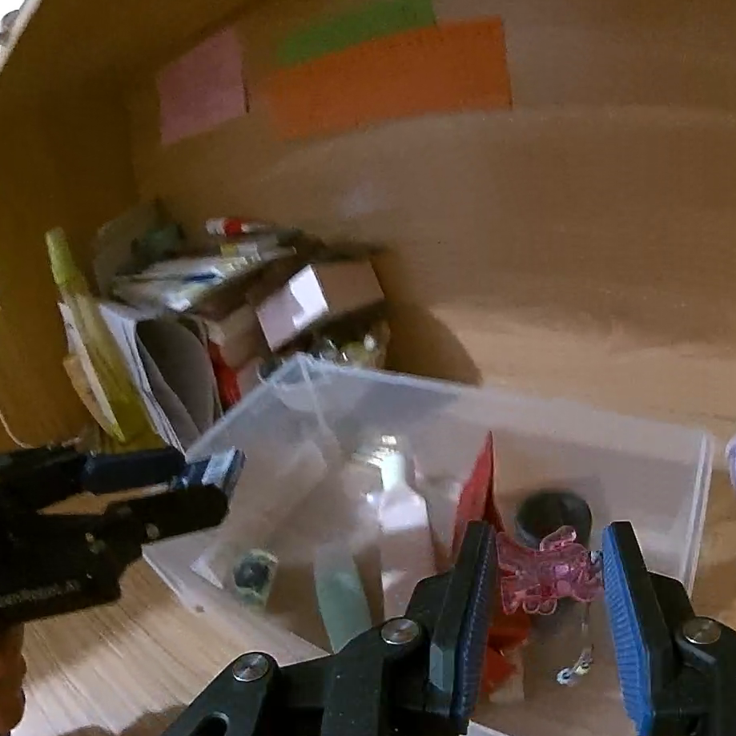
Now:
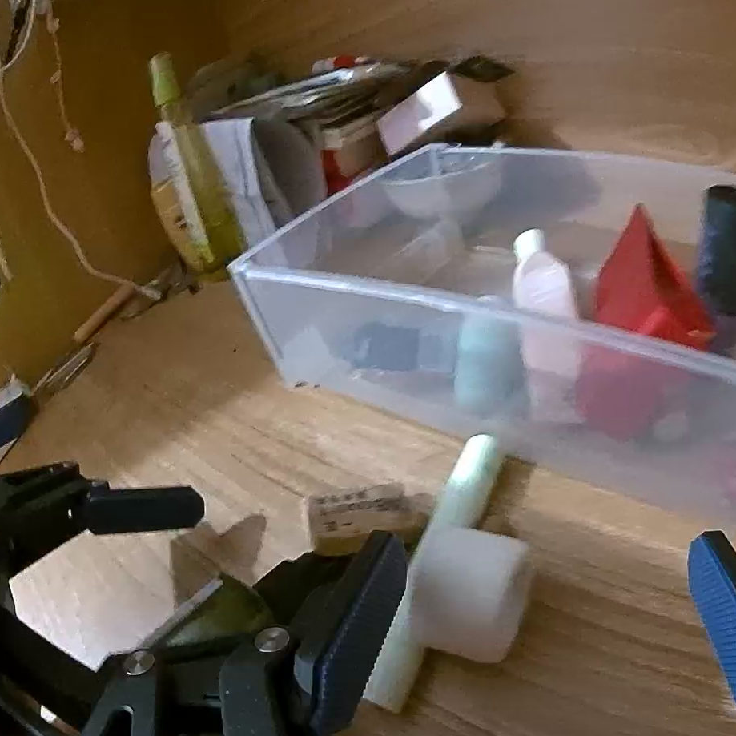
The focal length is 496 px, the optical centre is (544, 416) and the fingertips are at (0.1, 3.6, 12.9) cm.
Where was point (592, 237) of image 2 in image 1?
[462, 438]
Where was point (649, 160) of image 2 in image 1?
[497, 392]
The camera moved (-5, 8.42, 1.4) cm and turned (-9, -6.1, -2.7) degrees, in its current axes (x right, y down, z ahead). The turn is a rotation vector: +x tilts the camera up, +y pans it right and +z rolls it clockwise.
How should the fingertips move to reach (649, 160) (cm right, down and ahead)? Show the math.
In image 1: (497, 392)
Lens distortion: too large to triangulate
Depth ≈ 23.3 cm
Right of the camera ≈ 5.6 cm
Down from the camera ≈ -13.5 cm
Offset = (right, down, depth) - fingertips = (5.6, -13.5, 23.3) - (0.1, 3.6, 12.9) = (5.5, -17.1, 10.4) cm
If I closed now, would that point be between the fingertips? no
